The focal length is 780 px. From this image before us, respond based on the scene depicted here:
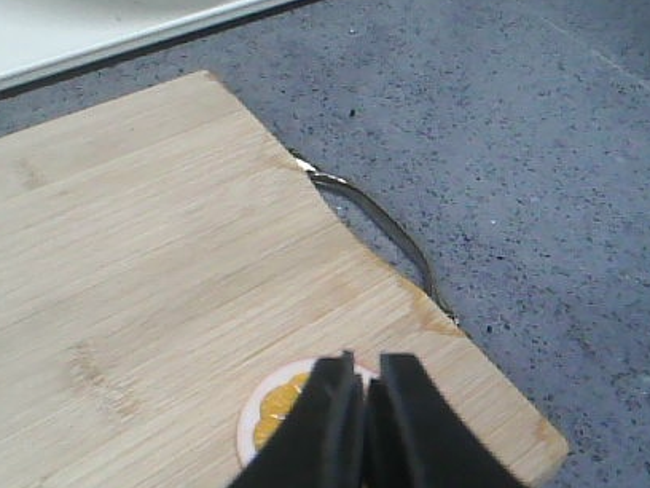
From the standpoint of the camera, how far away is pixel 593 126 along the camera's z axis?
401 mm

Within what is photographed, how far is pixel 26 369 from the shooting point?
26.8 cm

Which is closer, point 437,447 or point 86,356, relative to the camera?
point 437,447

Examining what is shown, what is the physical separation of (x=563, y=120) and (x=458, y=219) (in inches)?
3.90

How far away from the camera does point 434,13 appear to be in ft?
1.501

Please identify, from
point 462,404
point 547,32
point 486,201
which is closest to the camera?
point 462,404

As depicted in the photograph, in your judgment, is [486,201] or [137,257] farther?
[486,201]

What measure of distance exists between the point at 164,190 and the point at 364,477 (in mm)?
230

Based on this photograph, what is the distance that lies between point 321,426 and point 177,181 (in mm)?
244

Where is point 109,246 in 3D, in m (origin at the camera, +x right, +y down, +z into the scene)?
(-0.082, 0.001, 0.304)

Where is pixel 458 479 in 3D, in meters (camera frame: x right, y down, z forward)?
(0.014, 0.025, 0.083)

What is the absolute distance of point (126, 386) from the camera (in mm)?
266

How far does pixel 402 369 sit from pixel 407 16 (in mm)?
372

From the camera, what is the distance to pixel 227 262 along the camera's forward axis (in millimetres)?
304

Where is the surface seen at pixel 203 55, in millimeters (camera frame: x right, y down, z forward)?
(-64, -99, 411)

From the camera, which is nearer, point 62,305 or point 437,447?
point 437,447

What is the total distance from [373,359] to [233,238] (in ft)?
0.249

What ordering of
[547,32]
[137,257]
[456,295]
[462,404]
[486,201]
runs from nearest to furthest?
1. [462,404]
2. [137,257]
3. [456,295]
4. [486,201]
5. [547,32]

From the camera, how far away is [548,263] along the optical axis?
0.338 m

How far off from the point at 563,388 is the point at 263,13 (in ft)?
0.876

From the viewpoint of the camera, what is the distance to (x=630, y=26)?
46.7cm

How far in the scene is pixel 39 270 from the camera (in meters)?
0.294

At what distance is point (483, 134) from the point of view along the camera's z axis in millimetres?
390
